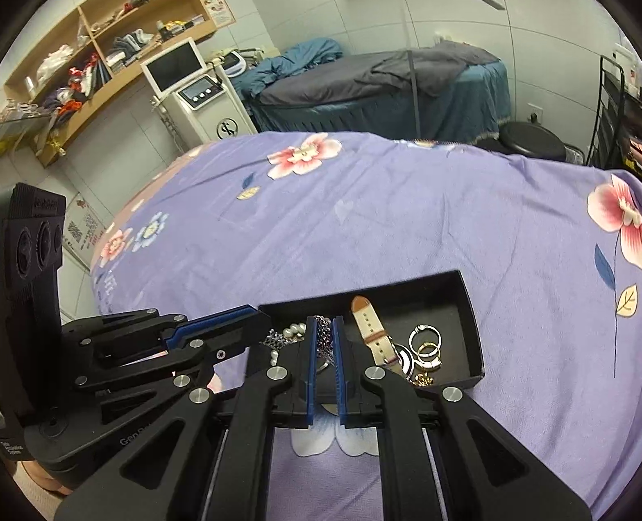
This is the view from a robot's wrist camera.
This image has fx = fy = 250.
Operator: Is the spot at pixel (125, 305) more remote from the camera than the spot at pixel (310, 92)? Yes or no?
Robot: no
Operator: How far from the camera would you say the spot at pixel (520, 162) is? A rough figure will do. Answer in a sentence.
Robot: The camera's distance to the spot at pixel (520, 162) comes out to 0.26 m.
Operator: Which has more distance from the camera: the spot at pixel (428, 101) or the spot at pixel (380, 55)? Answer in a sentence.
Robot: Of the spot at pixel (380, 55) and the spot at pixel (428, 101), the more remote from the camera is the spot at pixel (380, 55).
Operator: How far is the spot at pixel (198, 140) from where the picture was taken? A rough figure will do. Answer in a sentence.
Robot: From the lens, the spot at pixel (198, 140) is about 1.16 m away.
